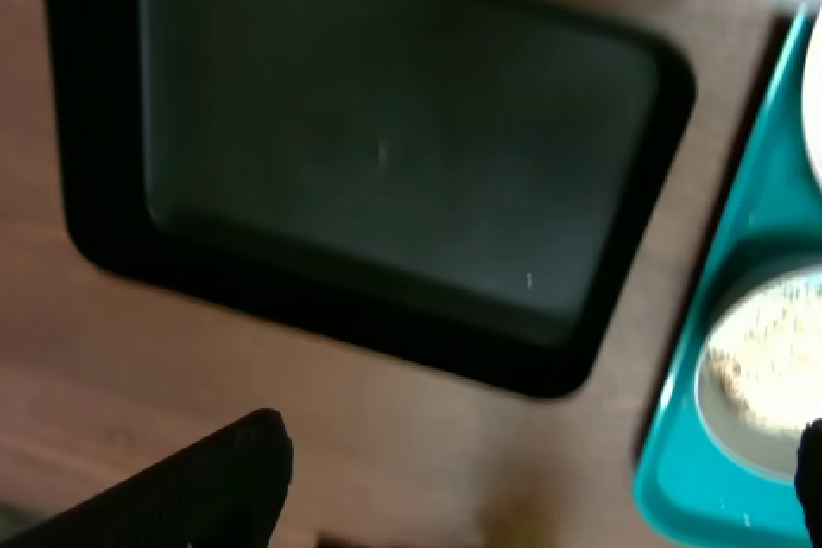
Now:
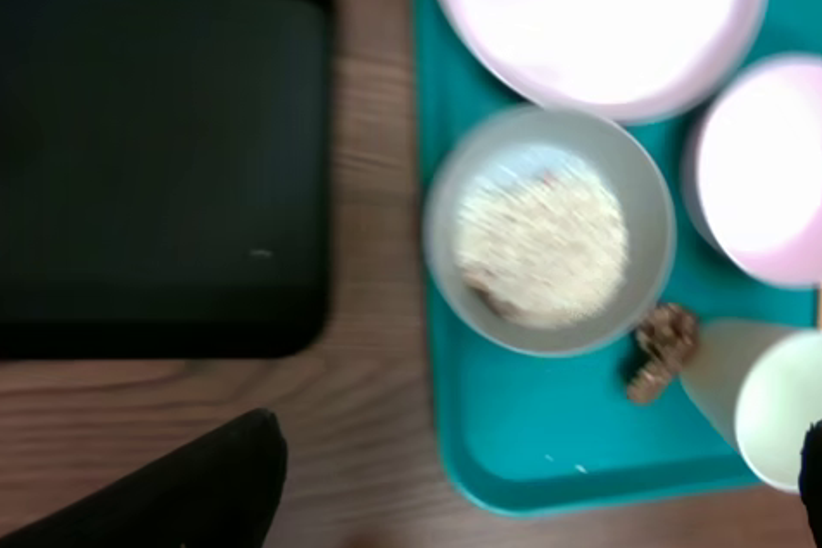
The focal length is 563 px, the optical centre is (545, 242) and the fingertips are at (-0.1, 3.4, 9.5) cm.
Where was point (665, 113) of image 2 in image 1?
out of view
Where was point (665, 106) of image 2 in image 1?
out of view
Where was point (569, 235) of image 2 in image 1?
out of view
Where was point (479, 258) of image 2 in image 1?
[734, 349]
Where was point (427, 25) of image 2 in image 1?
[769, 106]
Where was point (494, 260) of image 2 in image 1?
[747, 355]
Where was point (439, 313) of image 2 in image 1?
[675, 375]
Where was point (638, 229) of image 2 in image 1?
out of view
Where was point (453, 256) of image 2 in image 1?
[711, 339]
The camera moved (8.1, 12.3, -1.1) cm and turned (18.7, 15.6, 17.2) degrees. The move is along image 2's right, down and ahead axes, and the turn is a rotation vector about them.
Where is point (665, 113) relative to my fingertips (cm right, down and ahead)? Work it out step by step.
Match in image 1: out of view, so can't triangulate
Estimated depth ≈ 30.7 cm
Right of the camera = (x - centre x) · depth / focal length = (665 - 545) · 30.7 / 563 = 6.5 cm
Down from the camera = (y - centre y) · depth / focal length = (113 - 242) · 30.7 / 563 = -7.0 cm
Offset = (right, down, depth) - fingertips = (6.5, -7.0, 30.7) - (-0.1, 3.4, 9.5) = (6.6, -10.4, 21.2) cm
Is that point where the fingertips would close? no
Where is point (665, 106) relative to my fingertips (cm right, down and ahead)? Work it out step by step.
Match in image 1: out of view, so can't triangulate
Estimated depth ≈ 30.9 cm
Right of the camera = (x - centre x) · depth / focal length = (665 - 545) · 30.9 / 563 = 6.6 cm
Down from the camera = (y - centre y) · depth / focal length = (106 - 242) · 30.9 / 563 = -7.5 cm
Offset = (right, down, depth) - fingertips = (6.6, -7.5, 30.9) - (-0.1, 3.4, 9.5) = (6.7, -10.9, 21.4) cm
Is that point where the fingertips would close? no
